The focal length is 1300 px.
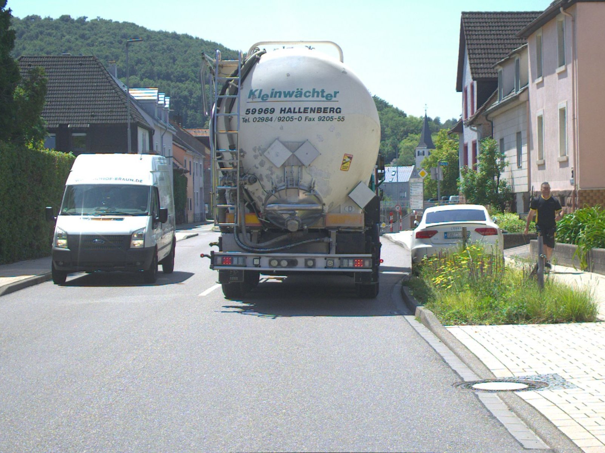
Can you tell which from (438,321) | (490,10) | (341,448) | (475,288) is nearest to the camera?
(341,448)

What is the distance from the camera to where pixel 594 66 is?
3890 cm

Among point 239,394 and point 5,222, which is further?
point 5,222

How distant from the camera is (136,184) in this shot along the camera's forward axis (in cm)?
2588

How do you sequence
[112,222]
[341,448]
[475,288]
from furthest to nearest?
[112,222] → [475,288] → [341,448]

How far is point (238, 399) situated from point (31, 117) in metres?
22.5

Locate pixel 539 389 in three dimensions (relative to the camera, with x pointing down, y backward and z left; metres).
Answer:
(1.32, -10.53, -1.93)

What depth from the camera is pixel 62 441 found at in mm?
8217

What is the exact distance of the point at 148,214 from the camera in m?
25.2

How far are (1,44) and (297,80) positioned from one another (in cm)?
1446

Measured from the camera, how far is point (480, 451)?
313 inches

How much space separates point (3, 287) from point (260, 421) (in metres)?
13.8

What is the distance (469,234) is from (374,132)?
23.0ft

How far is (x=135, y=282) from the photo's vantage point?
24.9m

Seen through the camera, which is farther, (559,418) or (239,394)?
(239,394)

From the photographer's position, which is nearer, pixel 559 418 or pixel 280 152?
pixel 559 418

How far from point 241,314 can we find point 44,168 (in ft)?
52.5

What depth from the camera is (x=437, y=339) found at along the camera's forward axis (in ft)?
47.3

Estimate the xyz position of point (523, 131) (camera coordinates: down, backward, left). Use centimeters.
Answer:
(-374, -5116, -875)

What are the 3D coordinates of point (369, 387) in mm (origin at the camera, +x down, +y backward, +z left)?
(1320, -10675, -555)

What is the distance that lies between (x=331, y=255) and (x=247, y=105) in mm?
2419

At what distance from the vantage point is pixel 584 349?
41.8ft

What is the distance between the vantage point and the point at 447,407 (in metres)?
9.56
